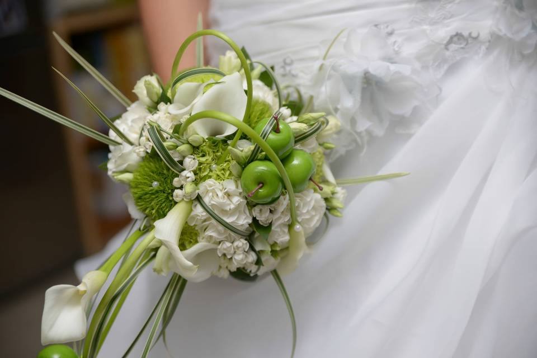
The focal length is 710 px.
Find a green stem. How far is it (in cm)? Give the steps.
Location: (255, 140)
Edges: (202, 111), (297, 220)
Size in the image = sqrt((297 - 202)^2 + (220 - 111)^2) = 145 px
Real size: about 11.1 cm
Distance from the camera = focal length * real size / size in the image = 710 * 11.1 / 145 = 54.4 cm
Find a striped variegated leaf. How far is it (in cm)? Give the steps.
Location: (96, 109)
Edges: (53, 67), (131, 145)
Size in the image = sqrt((131 - 53)^2 + (145 - 67)^2) = 110 px
Real size: about 9.7 cm
Distance from the camera = focal length * real size / size in the image = 710 * 9.7 / 110 = 62.6 cm
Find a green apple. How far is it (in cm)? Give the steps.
Location: (262, 182)
Edges: (251, 163), (273, 202)
Size in the image = sqrt((273 - 251)^2 + (202 - 163)^2) = 45 px
Real size: about 3.6 cm
Distance from the camera = focal length * real size / size in the image = 710 * 3.6 / 45 = 56.8 cm
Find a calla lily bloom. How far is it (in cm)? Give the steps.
Location: (185, 259)
Edges: (165, 216), (200, 281)
Size in the image = sqrt((200 - 165)^2 + (281 - 216)^2) = 74 px
Real size: about 6.1 cm
Distance from the camera = focal length * real size / size in the image = 710 * 6.1 / 74 = 58.5 cm
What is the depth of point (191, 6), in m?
0.865
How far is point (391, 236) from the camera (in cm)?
68.1
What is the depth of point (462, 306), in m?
0.611
